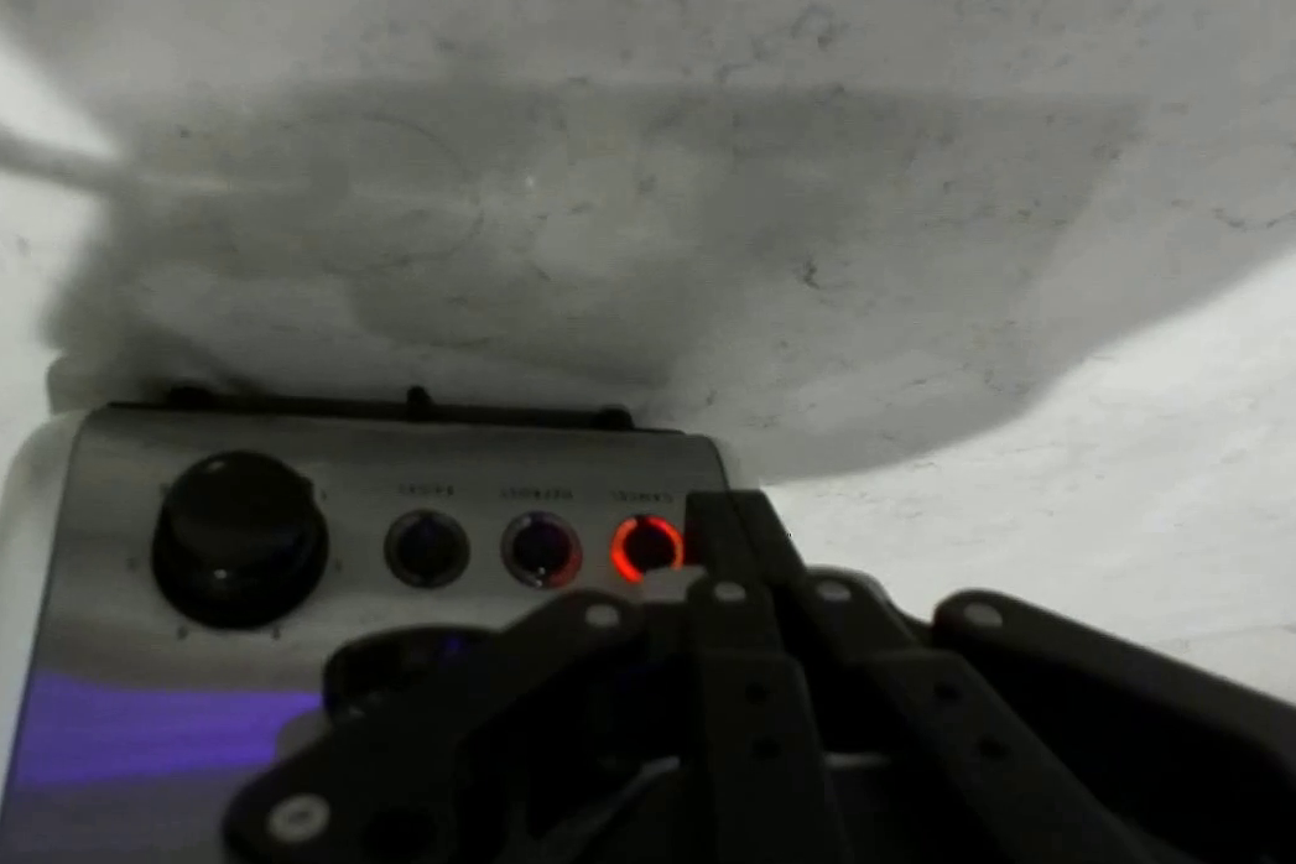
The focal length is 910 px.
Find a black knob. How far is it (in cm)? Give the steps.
Pixel: (238, 540)
Edges: (240, 451), (240, 629)
Size in the image = 629 - 451 = 178 px
Actual size ≈ 3.2 cm
Distance from the camera = focal length * actual size / size in the image = 910 * 3.2 / 178 = 16.4 cm
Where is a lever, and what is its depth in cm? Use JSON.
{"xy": [399, 662], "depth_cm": 15.6}
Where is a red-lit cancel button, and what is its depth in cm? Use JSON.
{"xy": [646, 547], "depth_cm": 19.1}
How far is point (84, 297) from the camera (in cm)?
18.2
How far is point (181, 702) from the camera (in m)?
0.154
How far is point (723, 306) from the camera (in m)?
0.200
